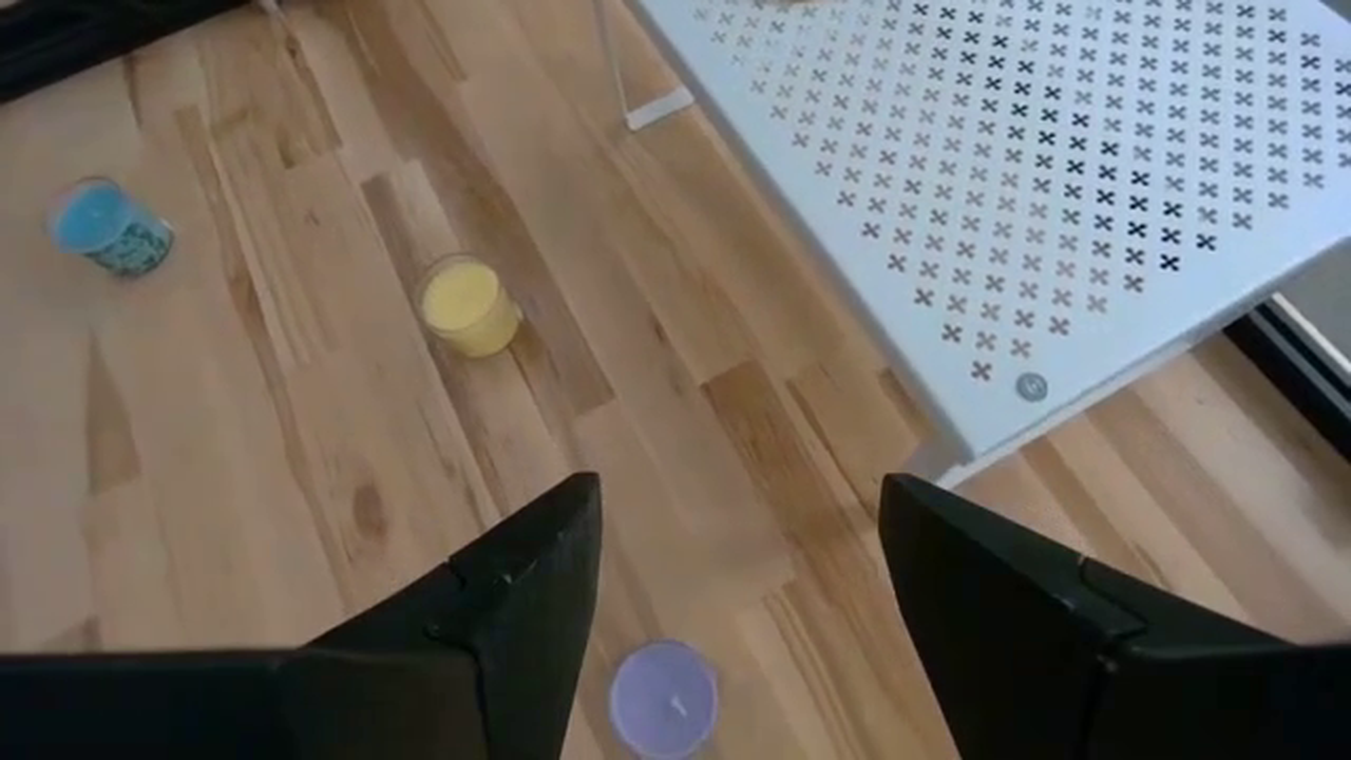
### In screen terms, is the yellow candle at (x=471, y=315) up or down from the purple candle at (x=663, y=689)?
Up.

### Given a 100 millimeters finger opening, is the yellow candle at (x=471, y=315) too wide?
No.

